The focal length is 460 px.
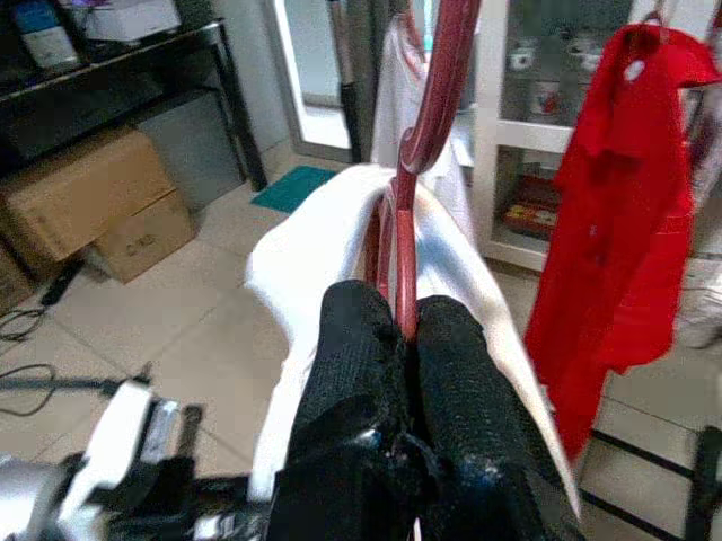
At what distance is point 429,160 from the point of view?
0.08 metres

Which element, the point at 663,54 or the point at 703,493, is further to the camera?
the point at 703,493

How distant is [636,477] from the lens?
0.89 m

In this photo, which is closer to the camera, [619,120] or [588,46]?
[619,120]

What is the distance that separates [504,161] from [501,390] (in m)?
1.22

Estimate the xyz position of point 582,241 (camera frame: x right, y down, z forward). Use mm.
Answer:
(302, -34, 617)

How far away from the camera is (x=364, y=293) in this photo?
8.7 centimetres

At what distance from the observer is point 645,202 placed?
0.45 metres

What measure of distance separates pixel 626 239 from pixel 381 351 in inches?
20.01

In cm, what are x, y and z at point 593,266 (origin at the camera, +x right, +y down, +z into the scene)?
(29.9, 0.0, 58.1)

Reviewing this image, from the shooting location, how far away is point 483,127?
3.606ft

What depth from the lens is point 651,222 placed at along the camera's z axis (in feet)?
1.45

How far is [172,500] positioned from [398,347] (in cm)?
20.9

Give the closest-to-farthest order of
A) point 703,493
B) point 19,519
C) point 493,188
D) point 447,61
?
point 447,61, point 19,519, point 703,493, point 493,188

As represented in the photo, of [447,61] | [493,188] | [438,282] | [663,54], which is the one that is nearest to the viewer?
[447,61]

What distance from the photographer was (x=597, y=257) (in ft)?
1.88

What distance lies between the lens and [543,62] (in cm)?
101.6

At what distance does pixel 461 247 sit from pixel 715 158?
0.48 metres

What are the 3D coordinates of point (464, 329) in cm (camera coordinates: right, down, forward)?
(1.8, 1.1, 7.9)

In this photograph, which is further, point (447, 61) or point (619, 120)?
point (619, 120)

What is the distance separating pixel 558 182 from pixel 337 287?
2.141ft

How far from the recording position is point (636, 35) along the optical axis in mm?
473

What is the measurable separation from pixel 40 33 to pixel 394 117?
1.10 metres
